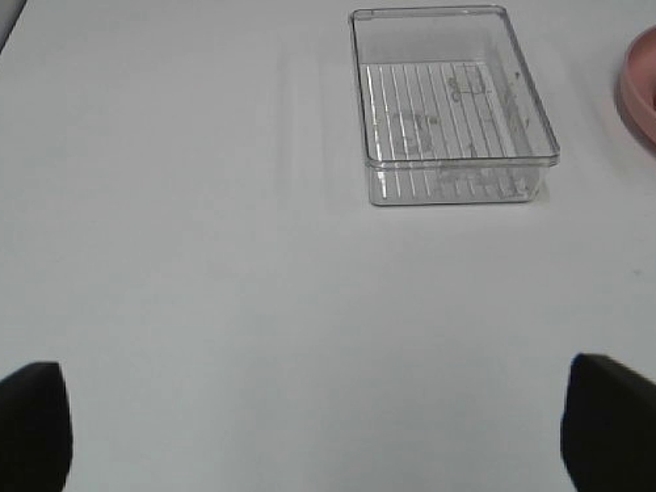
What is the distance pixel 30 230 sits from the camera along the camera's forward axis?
17.87 inches

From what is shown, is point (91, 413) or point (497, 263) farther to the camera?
point (497, 263)

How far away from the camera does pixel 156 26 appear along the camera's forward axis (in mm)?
615

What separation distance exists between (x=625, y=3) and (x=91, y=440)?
620mm

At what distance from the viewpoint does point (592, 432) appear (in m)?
0.11

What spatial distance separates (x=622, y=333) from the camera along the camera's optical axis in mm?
410

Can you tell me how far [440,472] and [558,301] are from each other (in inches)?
5.68

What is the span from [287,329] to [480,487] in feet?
0.47

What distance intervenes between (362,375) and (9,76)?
0.41 meters

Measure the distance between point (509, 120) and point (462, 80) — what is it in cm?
6.6

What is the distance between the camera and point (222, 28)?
0.61m

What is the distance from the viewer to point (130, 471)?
1.145 feet

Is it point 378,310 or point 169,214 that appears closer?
point 378,310

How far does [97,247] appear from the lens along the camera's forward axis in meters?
0.45

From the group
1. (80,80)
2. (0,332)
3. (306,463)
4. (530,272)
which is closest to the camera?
(306,463)

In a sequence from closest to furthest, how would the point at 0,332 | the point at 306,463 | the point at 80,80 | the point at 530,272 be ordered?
1. the point at 306,463
2. the point at 0,332
3. the point at 530,272
4. the point at 80,80

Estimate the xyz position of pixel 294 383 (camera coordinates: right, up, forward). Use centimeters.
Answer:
(-2.0, -8.1, 38.3)

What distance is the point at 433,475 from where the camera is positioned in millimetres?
350

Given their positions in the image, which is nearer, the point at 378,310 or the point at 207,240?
the point at 378,310

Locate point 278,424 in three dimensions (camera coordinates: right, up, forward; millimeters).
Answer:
(-28, -100, 367)

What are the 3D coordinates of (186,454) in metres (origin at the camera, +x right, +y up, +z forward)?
(-0.077, -0.114, 0.355)

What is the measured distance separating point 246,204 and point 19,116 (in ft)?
0.71

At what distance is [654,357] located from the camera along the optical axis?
40.0cm
